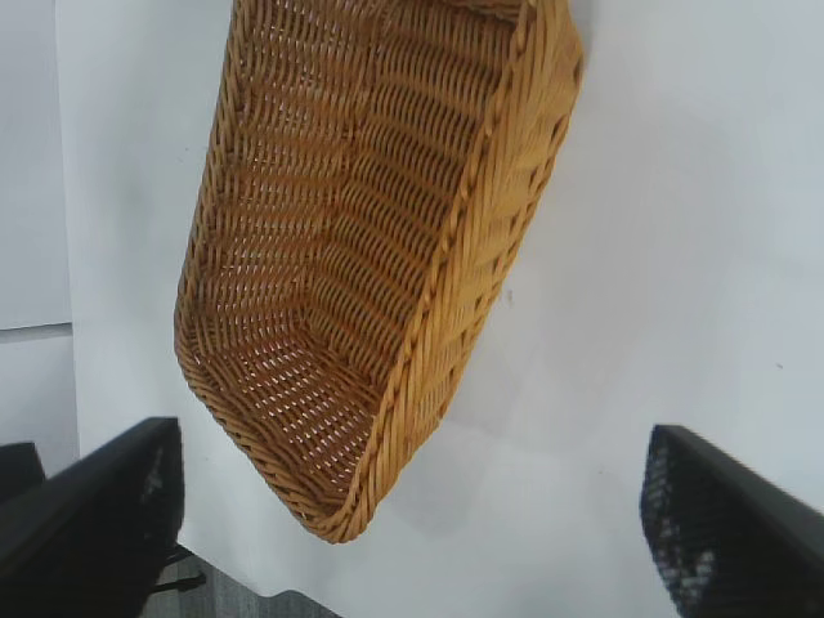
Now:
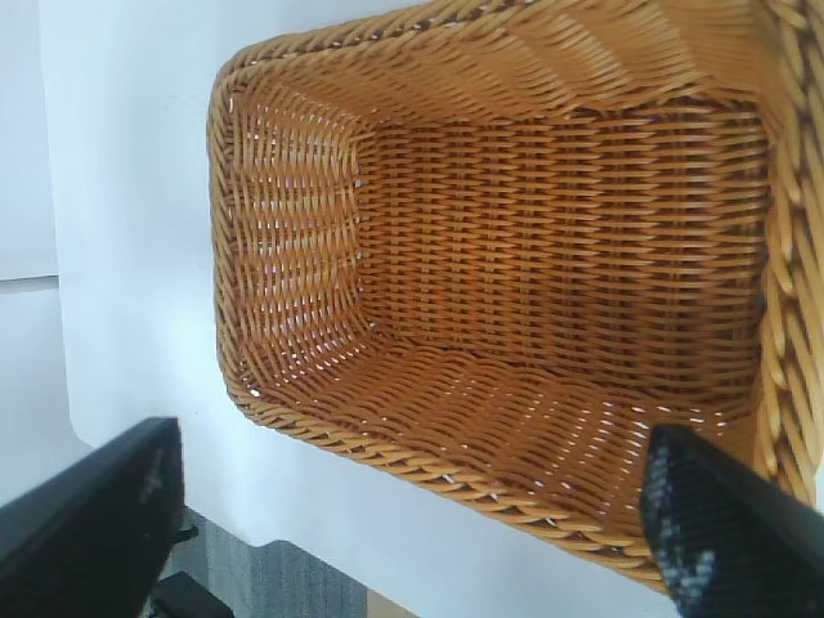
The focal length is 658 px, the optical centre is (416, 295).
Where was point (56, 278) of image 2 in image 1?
[69, 325]
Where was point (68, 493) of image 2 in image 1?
on the gripper
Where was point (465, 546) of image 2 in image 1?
[477, 598]
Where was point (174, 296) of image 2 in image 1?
hidden
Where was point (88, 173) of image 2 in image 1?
[102, 219]
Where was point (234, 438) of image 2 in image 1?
[244, 484]
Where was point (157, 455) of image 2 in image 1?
on the gripper
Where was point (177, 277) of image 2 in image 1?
hidden
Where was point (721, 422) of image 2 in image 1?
hidden
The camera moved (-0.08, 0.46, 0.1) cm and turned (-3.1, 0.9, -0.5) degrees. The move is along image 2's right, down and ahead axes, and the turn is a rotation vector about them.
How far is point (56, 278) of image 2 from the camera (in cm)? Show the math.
In image 1: (69, 325)
Lens distortion: small
Without the rotation = (69, 325) rotated by (3.1, -0.9, 0.5) degrees = (56, 286)
Parallax in y = 286 − 278 = 8 px, too small to triangulate
Depth by eye ≈ 69.0 cm
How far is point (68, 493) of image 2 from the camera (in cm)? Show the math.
In image 1: it moves with the camera, so can't triangulate
Depth by eye ≈ 8.8 cm
